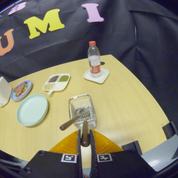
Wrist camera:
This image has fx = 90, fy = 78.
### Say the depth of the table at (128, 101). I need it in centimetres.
Its depth is about 35.0 cm.

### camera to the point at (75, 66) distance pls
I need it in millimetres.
Roughly 663 mm.

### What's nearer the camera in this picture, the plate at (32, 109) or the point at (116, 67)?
The closer one is the plate at (32, 109).

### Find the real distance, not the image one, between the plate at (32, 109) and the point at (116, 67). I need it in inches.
23.1 in

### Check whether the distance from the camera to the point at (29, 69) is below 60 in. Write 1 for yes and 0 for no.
1

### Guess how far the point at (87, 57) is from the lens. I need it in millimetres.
857 mm or so.

